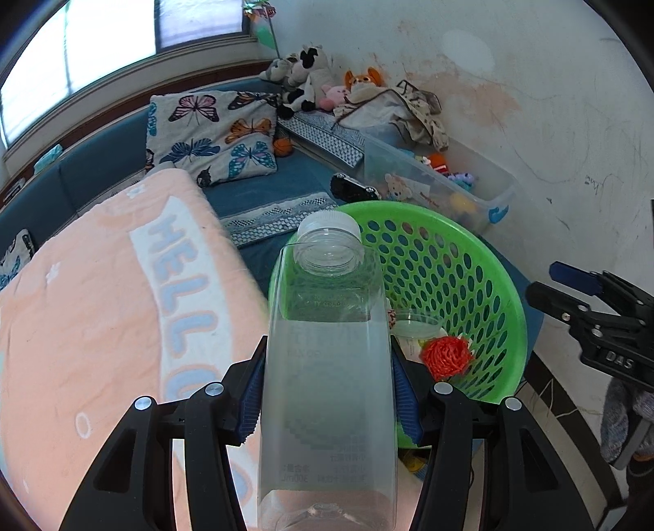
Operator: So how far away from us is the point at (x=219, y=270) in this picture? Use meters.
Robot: Approx. 0.241m.
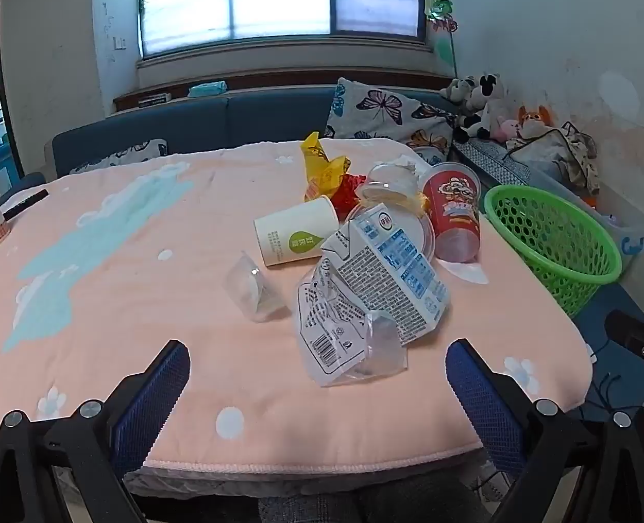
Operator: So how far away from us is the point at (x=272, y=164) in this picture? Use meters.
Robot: Approx. 0.606m.
